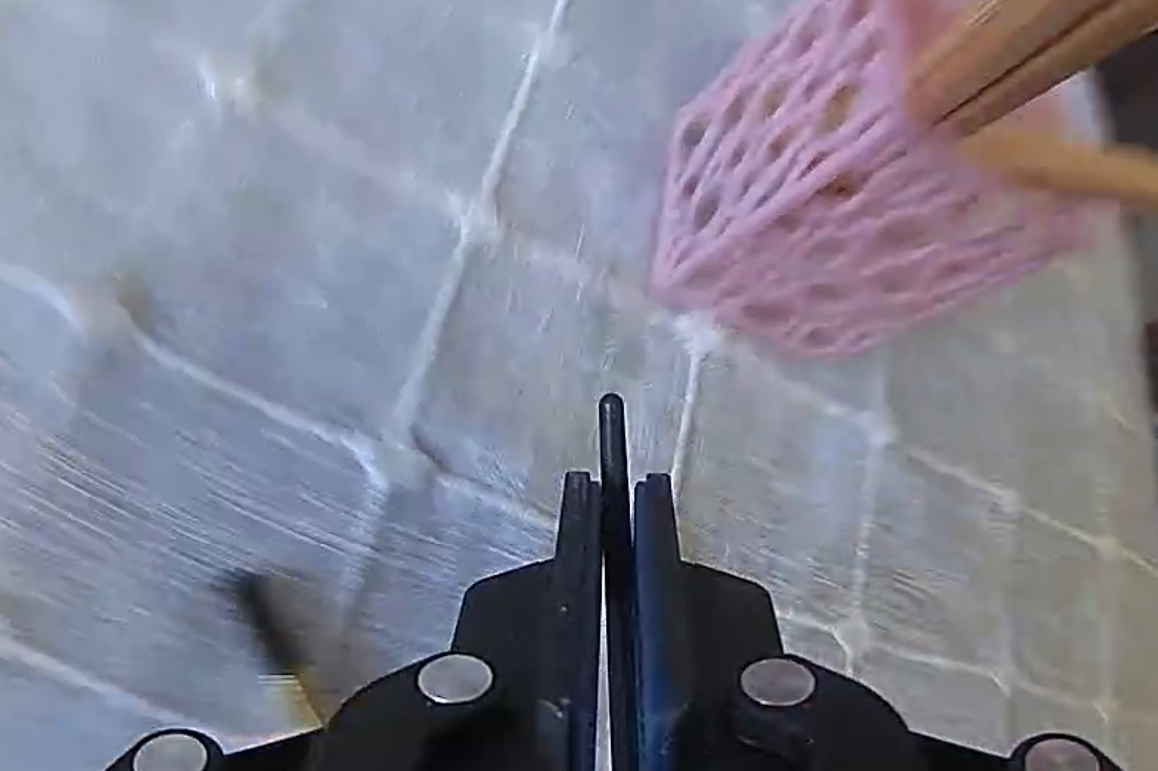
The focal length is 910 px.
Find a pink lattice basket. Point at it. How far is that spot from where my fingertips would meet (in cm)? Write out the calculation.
Where the fingertips would meet: pixel (622, 518), depth: about 13.1 cm
Pink lattice basket: pixel (825, 218), depth: about 21.8 cm
Ahead = object depth - fingertip depth = 21.8 - 13.1 = 8.7 cm
Right of the fingertips: about 4.9 cm
Down from the fingertips: about -5.0 cm
Straight-line distance = sqrt(ahead^2 + right^2 + down^2) = sqrt(8.7^2 + 4.9^2 + (-5.0)^2) = 11.2 cm
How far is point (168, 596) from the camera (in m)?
0.161
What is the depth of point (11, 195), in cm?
17.1
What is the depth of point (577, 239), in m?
0.257
